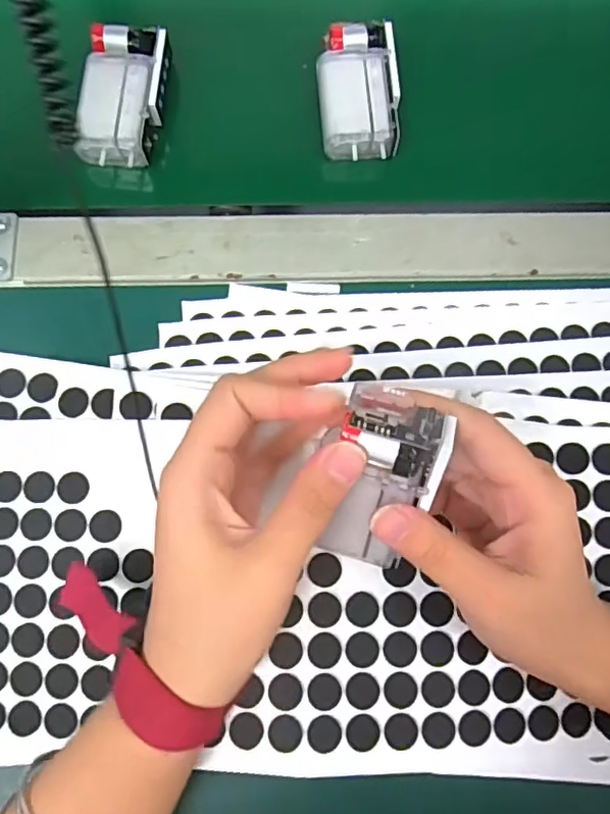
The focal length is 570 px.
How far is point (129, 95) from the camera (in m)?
0.31
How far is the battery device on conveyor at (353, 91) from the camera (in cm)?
32.4
